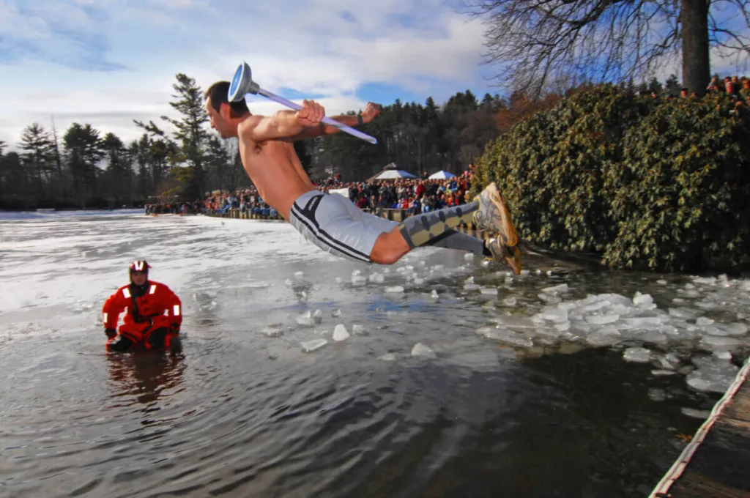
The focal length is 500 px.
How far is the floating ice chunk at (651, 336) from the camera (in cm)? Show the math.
Opposite edges: (633, 333), (668, 338)
True size ≈ 31.1 cm
Apparent size = sqrt((668 - 633)^2 + (338 - 333)^2) = 35 px
Distance from the camera = focal length * true size / apparent size = 500 * 31.1 / 35 = 444.3 cm
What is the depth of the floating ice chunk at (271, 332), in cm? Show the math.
Opposite edges: (261, 331), (283, 331)
True size ≈ 23.6 cm
Apparent size = 283 - 261 = 22 px
Distance from the camera = focal length * true size / apparent size = 500 * 23.6 / 22 = 536.4 cm
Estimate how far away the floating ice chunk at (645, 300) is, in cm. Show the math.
Opposite edges: (632, 300), (656, 306)
True size ≈ 28.1 cm
Apparent size = sqrt((656 - 632)^2 + (306 - 300)^2) = 25 px
Distance from the camera = focal length * true size / apparent size = 500 * 28.1 / 25 = 562.0 cm
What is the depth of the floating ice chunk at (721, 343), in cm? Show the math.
Opposite edges: (698, 342), (744, 345)
True size ≈ 38.5 cm
Apparent size = sqrt((744 - 698)^2 + (345 - 342)^2) = 46 px
Distance from the camera = focal length * true size / apparent size = 500 * 38.5 / 46 = 418.5 cm
